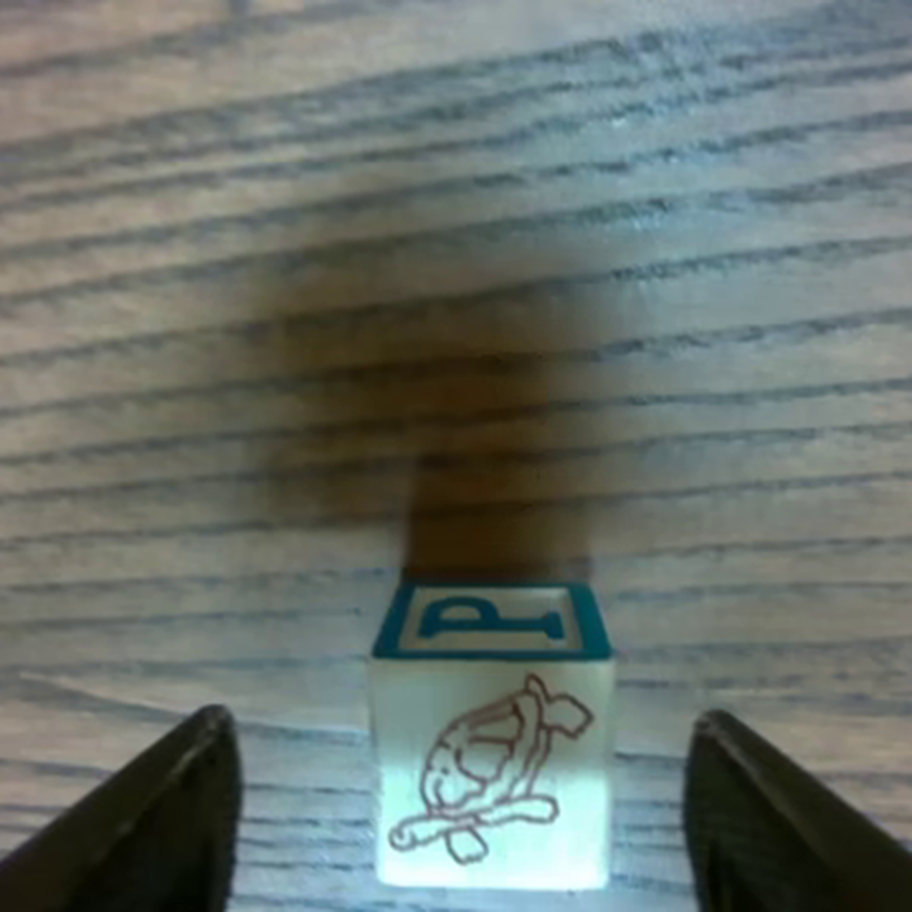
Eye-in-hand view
Determine the vertical component, in the gripper camera image, of the pale block near x=492, y=659's offset from the gripper's pointing line.
=> Up by 1.0 centimeters.
What's the lateral misalignment of the pale block near x=492, y=659 relative to the jaws?
=> Right by 0.4 centimeters.
